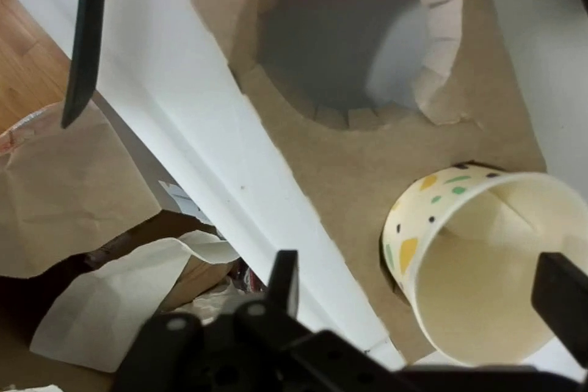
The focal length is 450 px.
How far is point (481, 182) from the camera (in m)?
0.172
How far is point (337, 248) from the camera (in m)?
0.213
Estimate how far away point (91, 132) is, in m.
0.509
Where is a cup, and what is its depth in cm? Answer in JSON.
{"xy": [477, 217], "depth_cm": 23.1}
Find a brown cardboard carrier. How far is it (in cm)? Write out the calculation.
Pixel: (358, 153)
Endpoints: (298, 184), (508, 57)
Apparent span = √((508 - 298)² + (184 - 57)²) = 245 px
True span ≈ 10.6 cm
Distance = focal length × true span / apparent span = 450 × 10.6 / 245 = 19.5 cm
